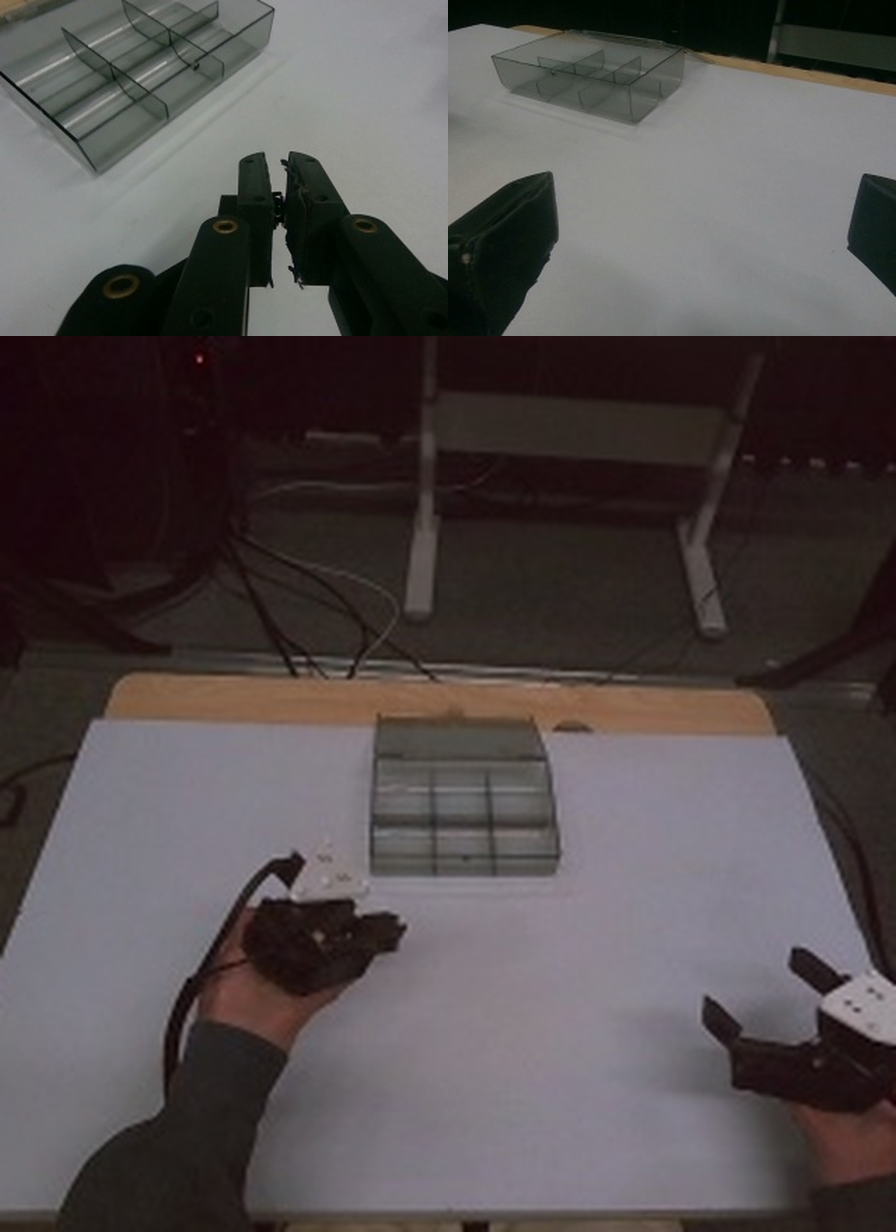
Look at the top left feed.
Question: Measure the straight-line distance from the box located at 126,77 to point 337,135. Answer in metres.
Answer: roughly 0.166 metres

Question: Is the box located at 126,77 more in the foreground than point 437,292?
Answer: no

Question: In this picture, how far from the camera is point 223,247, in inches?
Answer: 2.6 inches, roughly.

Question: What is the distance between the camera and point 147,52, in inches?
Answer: Maybe 10.4 inches.

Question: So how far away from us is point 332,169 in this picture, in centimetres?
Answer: 21.6 centimetres from the camera.

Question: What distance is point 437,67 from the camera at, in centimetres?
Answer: Estimated at 27.6 centimetres.

